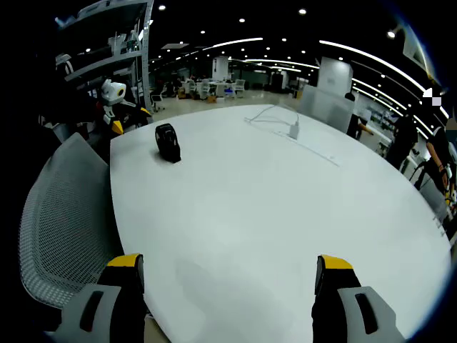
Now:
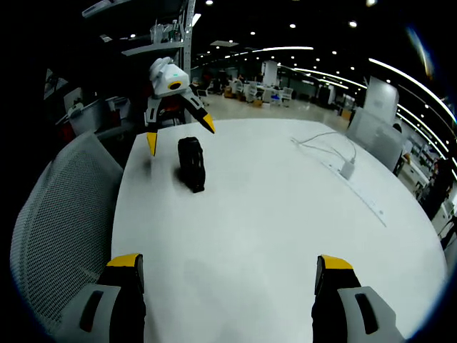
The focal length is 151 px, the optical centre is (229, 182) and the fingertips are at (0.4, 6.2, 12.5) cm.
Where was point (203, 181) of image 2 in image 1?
[179, 154]
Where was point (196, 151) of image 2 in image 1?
[171, 131]
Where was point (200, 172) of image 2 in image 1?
[176, 148]
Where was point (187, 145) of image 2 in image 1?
[163, 129]
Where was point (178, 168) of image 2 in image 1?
[157, 151]
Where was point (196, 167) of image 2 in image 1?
[172, 145]
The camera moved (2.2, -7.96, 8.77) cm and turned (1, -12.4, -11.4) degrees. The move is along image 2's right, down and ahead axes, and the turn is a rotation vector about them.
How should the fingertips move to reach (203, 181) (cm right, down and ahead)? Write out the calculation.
In image 1: (179, 154)
Lens distortion: too large to triangulate
Depth ≈ 29.5 cm
Right of the camera ≈ -5.2 cm
Down from the camera ≈ -0.1 cm
From the fingertips = (right, down, depth) − fingertips = (-5.2, -0.1, 29.5) − (0.4, 6.2, 12.5) = (-5.6, -6.3, 17.0) cm
Between the fingers? no
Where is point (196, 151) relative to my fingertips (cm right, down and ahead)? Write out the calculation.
In image 1: (171, 131)
Lens distortion: too large to triangulate
Depth ≈ 28.5 cm
Right of the camera ≈ -6.6 cm
Down from the camera ≈ -6.1 cm
From the fingertips = (right, down, depth) − fingertips = (-6.6, -6.1, 28.5) − (0.4, 6.2, 12.5) = (-7.0, -12.3, 16.0) cm
Between the fingers? no
